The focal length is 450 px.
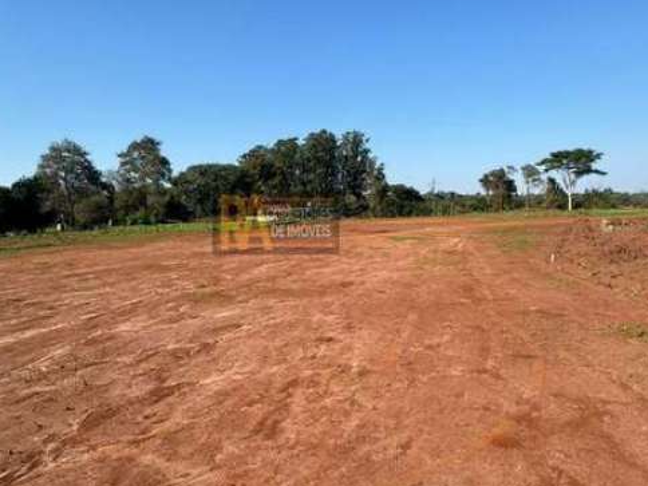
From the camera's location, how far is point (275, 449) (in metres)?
3.48

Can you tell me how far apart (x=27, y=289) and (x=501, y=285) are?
10819 millimetres

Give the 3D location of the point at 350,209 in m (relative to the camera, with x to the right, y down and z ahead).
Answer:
(2.58, -3.47, 47.05)

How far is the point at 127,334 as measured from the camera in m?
6.76

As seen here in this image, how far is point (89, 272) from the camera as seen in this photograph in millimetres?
13176

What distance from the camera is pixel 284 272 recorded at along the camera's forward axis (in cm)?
1250

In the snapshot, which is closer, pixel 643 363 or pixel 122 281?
pixel 643 363

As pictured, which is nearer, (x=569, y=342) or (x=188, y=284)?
(x=569, y=342)

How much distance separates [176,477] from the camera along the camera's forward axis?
3115 millimetres

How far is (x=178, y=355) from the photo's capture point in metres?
5.75

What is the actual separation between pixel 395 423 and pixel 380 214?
4172 cm

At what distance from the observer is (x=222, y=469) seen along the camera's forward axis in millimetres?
3202

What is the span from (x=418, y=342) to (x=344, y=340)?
956 millimetres

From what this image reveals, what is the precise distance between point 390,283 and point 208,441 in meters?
7.01

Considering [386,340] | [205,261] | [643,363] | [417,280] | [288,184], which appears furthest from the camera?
[288,184]

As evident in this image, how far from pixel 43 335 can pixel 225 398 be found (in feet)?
13.5

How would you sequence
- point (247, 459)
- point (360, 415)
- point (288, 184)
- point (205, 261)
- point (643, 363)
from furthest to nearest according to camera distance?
point (288, 184) > point (205, 261) > point (643, 363) > point (360, 415) > point (247, 459)

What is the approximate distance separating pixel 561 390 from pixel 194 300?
6.63m

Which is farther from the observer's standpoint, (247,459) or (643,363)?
(643,363)

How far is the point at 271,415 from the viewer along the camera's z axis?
4.04 metres

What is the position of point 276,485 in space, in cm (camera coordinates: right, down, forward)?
(-32, 161, 302)

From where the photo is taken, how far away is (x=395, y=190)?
48.8m

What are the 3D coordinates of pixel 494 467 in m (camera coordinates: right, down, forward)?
(1.16, 1.54, 3.22)
